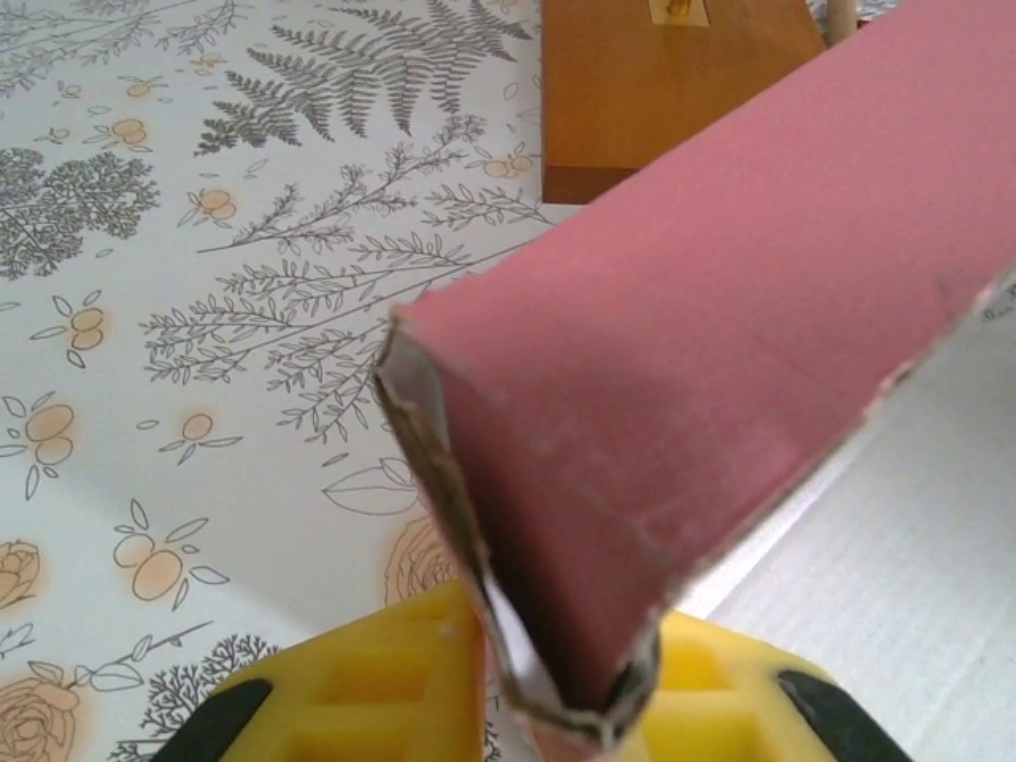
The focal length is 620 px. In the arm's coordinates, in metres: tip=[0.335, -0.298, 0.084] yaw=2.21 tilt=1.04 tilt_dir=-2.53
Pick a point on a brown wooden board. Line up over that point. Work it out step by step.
Brown wooden board: at (632, 86)
Going straight down, the gripper lands at: (511, 676)
Offset right in the picture: about 0.048 m
Offset up in the picture: about 0.205 m
Picture right, in the arm's axes = (cos(yaw), sin(yaw)) = (cos(2.21), sin(2.21)) = (-0.597, 0.803)
Picture up, in the arm's axes = (-sin(yaw), cos(yaw)) = (-0.803, -0.597)
Move = offset right * picture right + offset up * picture up = 0.048 * (-0.597, 0.803) + 0.205 * (-0.803, -0.597) = (-0.193, -0.084) m
Goal = tip + move = (0.335, -0.298) + (-0.193, -0.084) = (0.142, -0.382) m
Length of the move = sqrt((-0.193)^2 + (-0.084)^2) = 0.210 m
Lined up already (within 0.02 m)? 0.210 >= 0.02, so no
